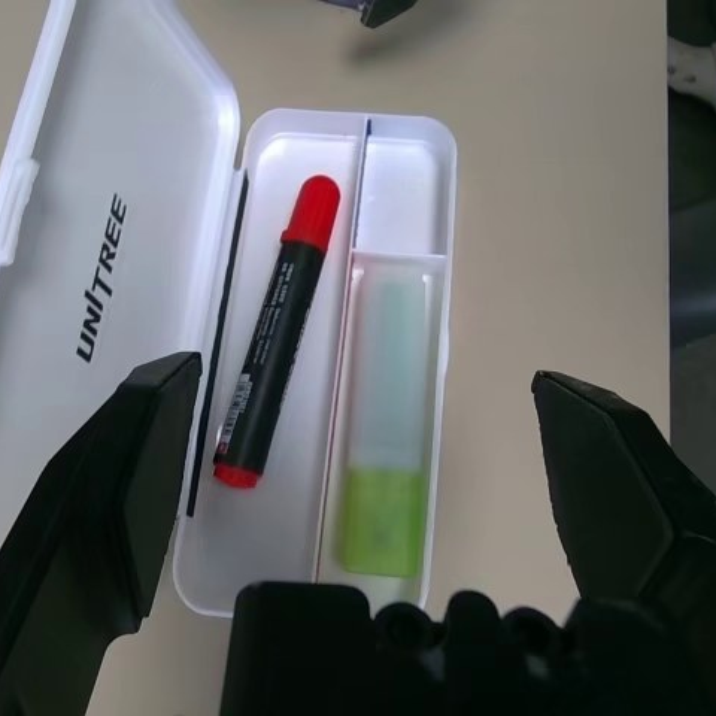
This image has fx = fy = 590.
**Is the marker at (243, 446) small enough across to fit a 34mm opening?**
yes

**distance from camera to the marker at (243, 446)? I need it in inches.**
8.0in

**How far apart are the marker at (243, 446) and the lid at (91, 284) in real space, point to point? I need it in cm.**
7.3cm

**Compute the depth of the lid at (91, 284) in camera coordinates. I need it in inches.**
7.0in

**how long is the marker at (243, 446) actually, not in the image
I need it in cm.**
12.4cm

